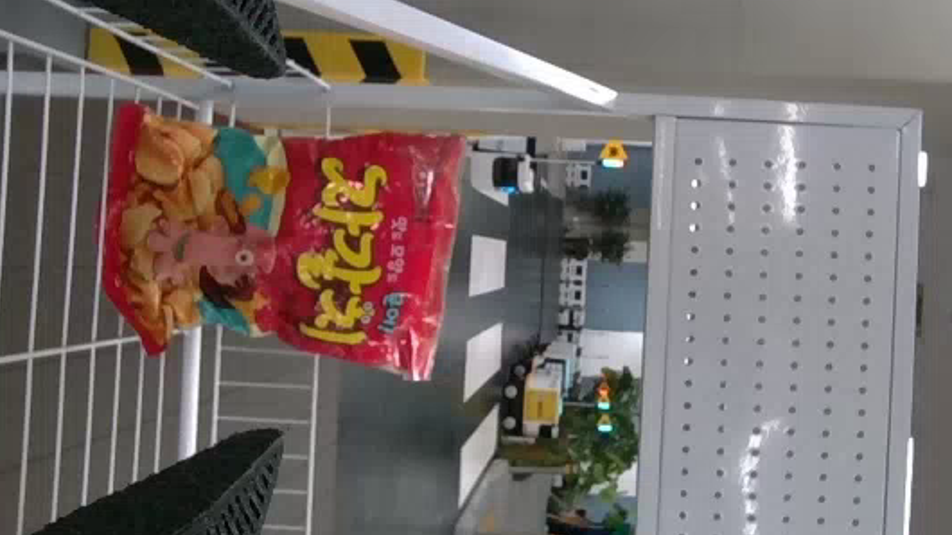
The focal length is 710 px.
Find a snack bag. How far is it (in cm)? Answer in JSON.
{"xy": [311, 241], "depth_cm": 44.0}
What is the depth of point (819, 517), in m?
0.510
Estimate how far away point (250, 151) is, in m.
0.455
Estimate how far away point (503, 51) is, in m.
0.413
